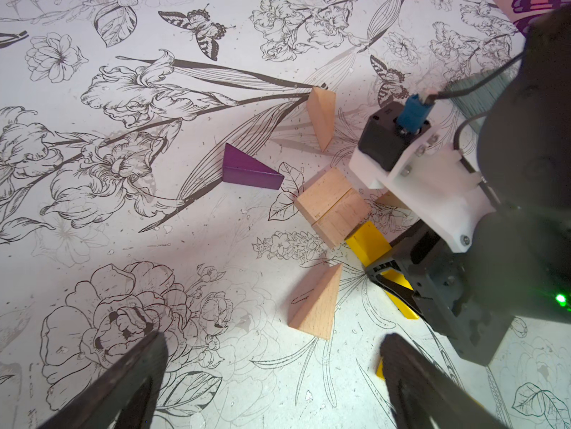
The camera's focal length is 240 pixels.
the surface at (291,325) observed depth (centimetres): 20.9
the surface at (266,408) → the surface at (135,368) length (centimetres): 15.6
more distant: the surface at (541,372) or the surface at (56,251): surface at (541,372)
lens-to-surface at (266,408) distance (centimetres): 19.2
